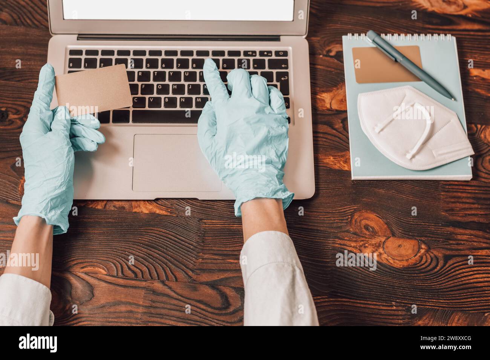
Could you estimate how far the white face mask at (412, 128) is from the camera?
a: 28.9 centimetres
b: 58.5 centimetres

b

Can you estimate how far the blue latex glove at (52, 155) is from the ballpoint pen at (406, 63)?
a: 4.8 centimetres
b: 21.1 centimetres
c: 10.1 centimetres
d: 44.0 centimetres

d

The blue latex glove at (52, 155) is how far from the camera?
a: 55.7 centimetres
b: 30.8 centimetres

a

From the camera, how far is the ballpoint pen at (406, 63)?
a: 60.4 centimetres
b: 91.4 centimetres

a

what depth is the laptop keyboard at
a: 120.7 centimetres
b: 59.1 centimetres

b

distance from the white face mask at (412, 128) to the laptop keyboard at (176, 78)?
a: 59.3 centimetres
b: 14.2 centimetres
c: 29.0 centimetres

c

